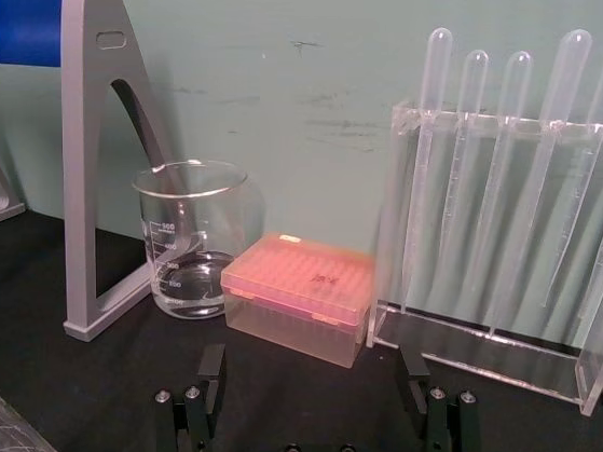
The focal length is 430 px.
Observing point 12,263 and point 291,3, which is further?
point 12,263

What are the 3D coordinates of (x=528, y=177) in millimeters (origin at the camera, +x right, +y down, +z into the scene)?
(163, -35, 308)

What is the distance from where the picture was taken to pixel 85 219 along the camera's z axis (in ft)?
1.028

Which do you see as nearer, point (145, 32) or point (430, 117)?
point (430, 117)

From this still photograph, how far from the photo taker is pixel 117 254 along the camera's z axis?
465 mm

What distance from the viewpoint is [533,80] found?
283mm

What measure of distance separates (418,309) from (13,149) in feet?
1.727

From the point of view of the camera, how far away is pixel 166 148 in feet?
1.275

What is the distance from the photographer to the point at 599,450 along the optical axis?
0.262m

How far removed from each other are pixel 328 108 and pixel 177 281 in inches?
7.41

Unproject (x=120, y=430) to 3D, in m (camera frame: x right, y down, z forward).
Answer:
(-0.114, 0.129, 0.264)

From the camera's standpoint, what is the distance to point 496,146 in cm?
30.4

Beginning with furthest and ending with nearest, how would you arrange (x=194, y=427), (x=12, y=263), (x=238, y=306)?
(x=12, y=263)
(x=238, y=306)
(x=194, y=427)

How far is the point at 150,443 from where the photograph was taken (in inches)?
10.14

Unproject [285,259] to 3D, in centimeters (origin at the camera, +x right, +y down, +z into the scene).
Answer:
(-1.4, 2.8, 36.0)

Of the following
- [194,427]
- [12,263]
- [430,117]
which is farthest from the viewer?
[12,263]

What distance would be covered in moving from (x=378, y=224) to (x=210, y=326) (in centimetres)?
16.7

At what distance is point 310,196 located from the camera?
38.8 centimetres

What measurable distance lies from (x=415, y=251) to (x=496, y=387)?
4.68 inches

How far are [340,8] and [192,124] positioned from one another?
176mm

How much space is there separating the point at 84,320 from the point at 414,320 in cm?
27.3

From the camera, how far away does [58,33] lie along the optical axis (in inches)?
11.80
